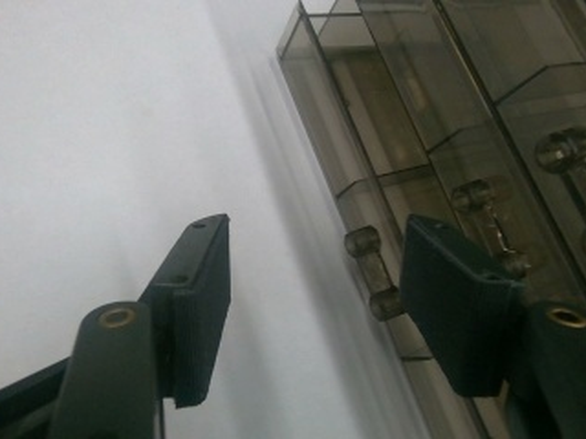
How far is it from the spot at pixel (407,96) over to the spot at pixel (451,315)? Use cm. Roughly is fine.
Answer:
10 cm.
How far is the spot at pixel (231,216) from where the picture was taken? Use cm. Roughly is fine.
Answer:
16 cm.
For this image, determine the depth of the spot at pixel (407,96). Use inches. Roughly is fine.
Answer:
6 in.
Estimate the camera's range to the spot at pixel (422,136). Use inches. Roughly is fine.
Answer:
6 in.
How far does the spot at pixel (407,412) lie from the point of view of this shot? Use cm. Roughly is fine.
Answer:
16 cm.
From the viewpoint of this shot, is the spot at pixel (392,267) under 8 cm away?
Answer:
No.
